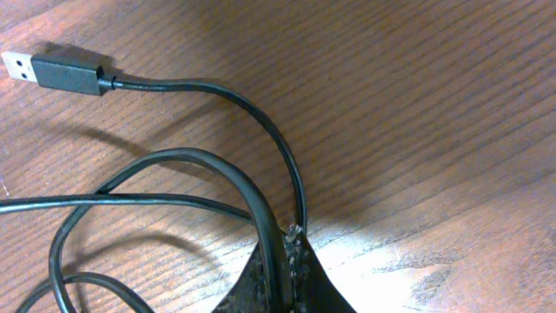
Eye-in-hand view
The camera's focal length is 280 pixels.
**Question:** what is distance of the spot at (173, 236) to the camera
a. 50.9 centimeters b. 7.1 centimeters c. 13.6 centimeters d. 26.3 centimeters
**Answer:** c

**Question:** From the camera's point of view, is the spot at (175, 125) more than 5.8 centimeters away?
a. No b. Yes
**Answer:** b

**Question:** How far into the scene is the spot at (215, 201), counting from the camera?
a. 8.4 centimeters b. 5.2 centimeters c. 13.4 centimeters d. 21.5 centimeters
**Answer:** c

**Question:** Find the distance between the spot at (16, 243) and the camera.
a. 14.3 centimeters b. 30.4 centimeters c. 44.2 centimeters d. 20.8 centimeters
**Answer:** a

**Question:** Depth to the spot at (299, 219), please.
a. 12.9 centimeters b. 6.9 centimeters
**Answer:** a

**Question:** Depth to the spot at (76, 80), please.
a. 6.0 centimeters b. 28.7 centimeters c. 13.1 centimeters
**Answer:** c

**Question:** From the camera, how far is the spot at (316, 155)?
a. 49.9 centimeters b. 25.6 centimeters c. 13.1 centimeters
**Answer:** c

